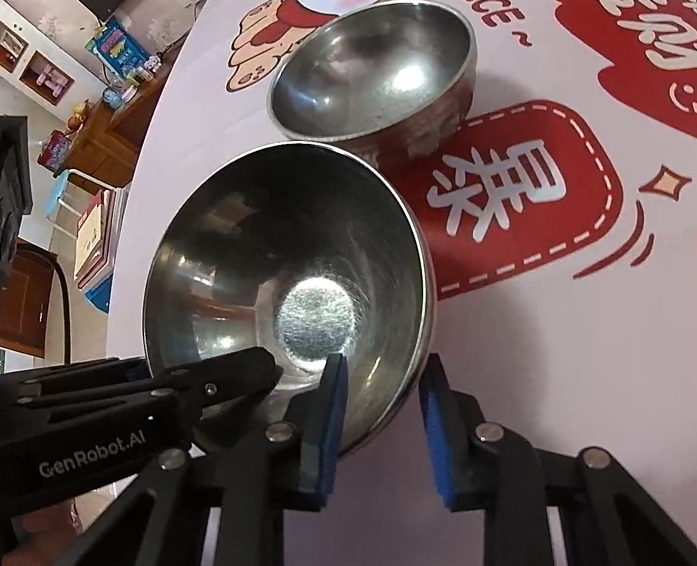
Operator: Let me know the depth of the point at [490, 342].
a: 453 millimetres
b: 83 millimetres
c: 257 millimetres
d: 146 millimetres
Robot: d
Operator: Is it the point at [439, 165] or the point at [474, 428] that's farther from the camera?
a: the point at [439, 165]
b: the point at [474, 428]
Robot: a
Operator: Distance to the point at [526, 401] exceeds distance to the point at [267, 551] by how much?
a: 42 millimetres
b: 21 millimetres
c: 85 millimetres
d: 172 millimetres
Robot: c
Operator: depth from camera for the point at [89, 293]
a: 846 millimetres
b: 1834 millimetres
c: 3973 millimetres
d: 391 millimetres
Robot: a
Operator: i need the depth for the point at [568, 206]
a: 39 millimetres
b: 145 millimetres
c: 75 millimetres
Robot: b
